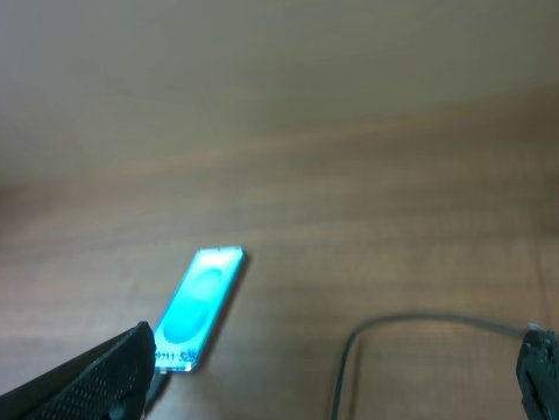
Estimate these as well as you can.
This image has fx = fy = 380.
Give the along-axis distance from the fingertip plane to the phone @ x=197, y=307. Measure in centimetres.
~24.2 cm
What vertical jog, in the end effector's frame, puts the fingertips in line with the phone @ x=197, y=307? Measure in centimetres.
18.5 cm down
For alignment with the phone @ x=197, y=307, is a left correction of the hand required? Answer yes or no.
yes
